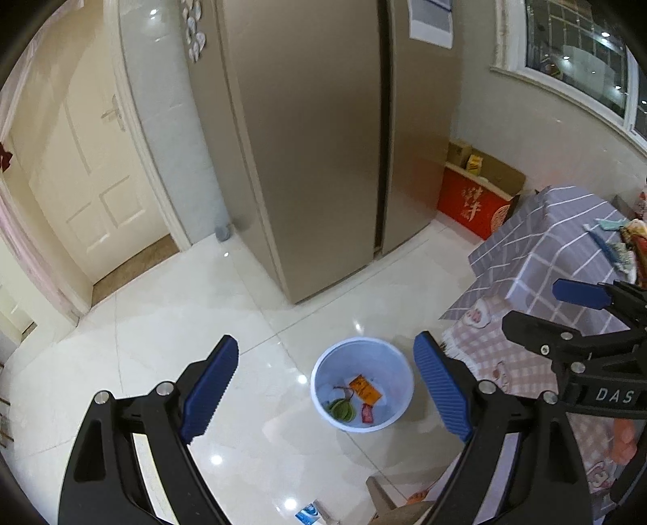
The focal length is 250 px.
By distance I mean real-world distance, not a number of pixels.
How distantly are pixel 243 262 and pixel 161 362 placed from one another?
24.47 inches

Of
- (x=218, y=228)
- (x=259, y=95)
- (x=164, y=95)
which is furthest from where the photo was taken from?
(x=218, y=228)

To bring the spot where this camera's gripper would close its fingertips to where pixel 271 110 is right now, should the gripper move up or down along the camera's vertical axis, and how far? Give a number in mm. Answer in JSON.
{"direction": "up", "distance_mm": 394}

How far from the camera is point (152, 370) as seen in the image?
0.797 meters

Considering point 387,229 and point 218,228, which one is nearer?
point 387,229

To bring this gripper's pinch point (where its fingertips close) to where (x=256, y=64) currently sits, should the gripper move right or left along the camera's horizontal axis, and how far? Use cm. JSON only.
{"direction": "left", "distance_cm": 14.5}

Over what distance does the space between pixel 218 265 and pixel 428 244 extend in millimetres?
1078

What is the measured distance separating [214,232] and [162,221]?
1.249 ft

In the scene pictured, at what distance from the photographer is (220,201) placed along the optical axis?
127.5 cm

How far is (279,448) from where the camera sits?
2.058ft

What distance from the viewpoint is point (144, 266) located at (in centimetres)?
122.5

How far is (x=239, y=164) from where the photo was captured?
2.099ft

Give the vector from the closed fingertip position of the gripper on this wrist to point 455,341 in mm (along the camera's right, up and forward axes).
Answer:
(225, -89, 247)

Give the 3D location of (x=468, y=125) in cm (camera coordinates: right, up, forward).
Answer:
(82.7, 83.9, 108.6)

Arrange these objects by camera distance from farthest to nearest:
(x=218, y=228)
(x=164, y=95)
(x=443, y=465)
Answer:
1. (x=218, y=228)
2. (x=164, y=95)
3. (x=443, y=465)

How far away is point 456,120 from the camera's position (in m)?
1.128

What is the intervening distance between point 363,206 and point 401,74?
48.7 cm

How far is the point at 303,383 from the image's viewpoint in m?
0.782

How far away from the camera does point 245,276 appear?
112.4 centimetres

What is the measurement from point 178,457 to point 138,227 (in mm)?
1673

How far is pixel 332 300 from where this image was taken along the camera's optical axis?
3.301ft

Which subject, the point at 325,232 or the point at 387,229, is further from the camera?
the point at 387,229

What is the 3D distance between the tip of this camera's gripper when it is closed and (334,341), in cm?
78.9

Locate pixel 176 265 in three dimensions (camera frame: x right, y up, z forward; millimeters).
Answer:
(-828, 27, 1208)

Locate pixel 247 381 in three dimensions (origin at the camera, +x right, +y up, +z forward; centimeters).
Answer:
(-27.8, -39.4, 78.9)

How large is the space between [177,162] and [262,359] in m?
1.010

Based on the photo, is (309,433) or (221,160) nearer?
(309,433)
